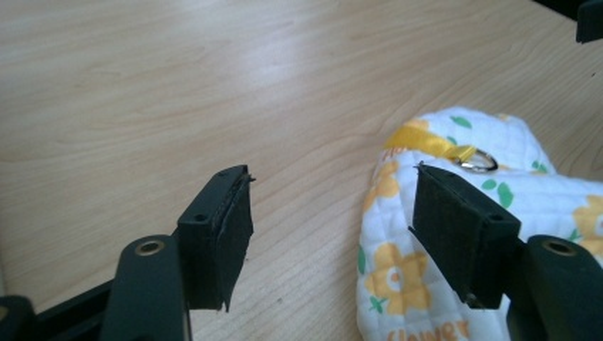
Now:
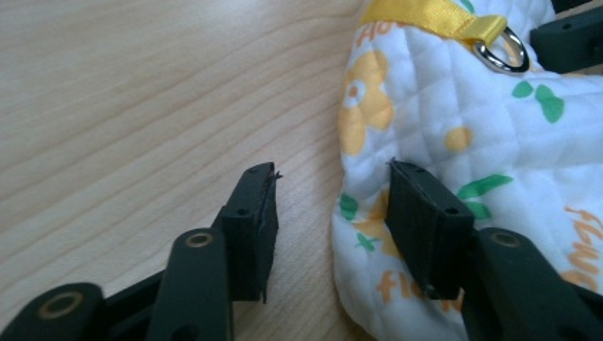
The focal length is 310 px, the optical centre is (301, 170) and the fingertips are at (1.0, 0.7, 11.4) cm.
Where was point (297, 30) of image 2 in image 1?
[338, 145]
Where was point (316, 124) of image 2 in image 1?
[349, 215]
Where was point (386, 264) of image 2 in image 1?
[391, 325]
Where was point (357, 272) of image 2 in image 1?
[372, 331]
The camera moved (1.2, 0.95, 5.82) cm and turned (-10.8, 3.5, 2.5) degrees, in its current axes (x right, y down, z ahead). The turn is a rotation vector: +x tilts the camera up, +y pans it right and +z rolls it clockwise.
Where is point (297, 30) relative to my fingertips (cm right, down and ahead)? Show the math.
Match in image 1: (338, 145)
Lens distortion: small
Corrected for the turn = (338, 145) rotated by (10.8, -3.5, -2.5) degrees = (317, 84)
Parallax in y = 84 - 30 = 54 px
Pixels from centre = 84 - 170 = -86 px
Depth = (focal length * move down - pixels from centre * move ahead) / parallax = (310 * 0.95 - (-86) * 5.82) / 54 = (294.5 - (-500.52)) / 54 = 795.02 / 54 = 14.7 cm
Right of the camera = (x - centre x) * depth / focal length = (297 - 301) * 14.7 / 310 = -0.2 cm
Down from the camera = (y - centre y) * depth / focal length = (30 - 170) * 14.7 / 310 = -6.6 cm
Offset = (right, down, depth) - fingertips = (-0.2, -6.6, 14.7) - (1.0, 0.7, 11.4) = (-1.2, -7.3, 3.3) cm
Between the fingers? no
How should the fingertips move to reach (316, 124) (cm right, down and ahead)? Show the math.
Match in image 1: (349, 215)
Lens distortion: small
Corrected for the turn = (349, 215) rotated by (10.8, -3.5, -2.5) degrees = (330, 154)
Parallax in y = 154 - 124 = 30 px
Pixels from centre = 154 - 170 = -16 px
Depth = (focal length * move down - pixels from centre * move ahead) / parallax = (310 * 0.95 - (-16) * 5.82) / 30 = (294.5 - (-93.12)) / 30 = 387.62 / 30 = 12.9 cm
Right of the camera = (x - centre x) * depth / focal length = (316 - 301) * 12.9 / 310 = 0.6 cm
Down from the camera = (y - centre y) * depth / focal length = (124 - 170) * 12.9 / 310 = -1.9 cm
Offset = (right, down, depth) - fingertips = (0.6, -1.9, 12.9) - (1.0, 0.7, 11.4) = (-0.4, -2.6, 1.5) cm
Between the fingers? no
